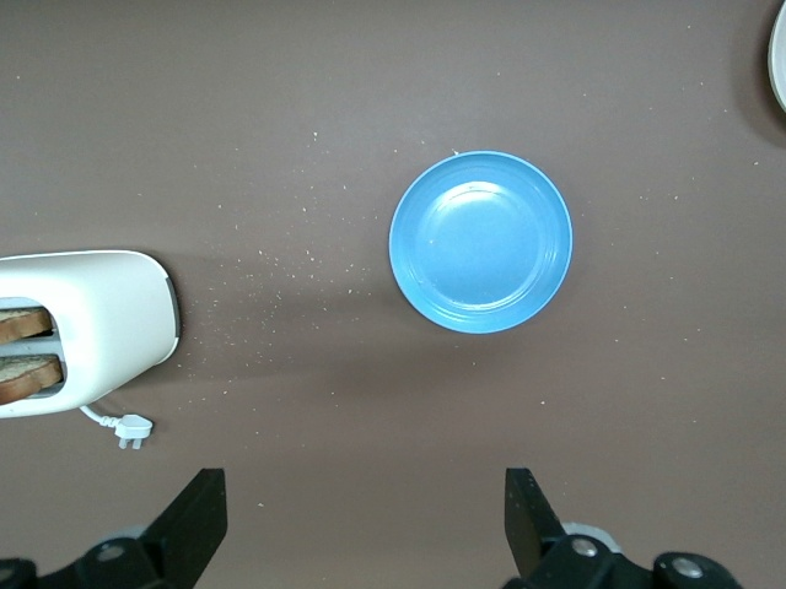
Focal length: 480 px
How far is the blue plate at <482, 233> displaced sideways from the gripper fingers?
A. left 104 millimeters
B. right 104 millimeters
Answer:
B.
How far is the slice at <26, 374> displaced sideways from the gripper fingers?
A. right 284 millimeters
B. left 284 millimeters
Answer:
B.
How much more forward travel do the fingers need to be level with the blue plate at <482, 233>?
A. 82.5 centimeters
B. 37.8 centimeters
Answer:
B.
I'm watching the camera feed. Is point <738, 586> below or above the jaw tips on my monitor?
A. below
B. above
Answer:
A.
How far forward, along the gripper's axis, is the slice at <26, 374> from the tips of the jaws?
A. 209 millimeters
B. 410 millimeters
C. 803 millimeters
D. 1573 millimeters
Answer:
A.
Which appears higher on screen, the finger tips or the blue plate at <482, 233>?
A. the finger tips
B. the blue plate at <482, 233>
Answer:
B.
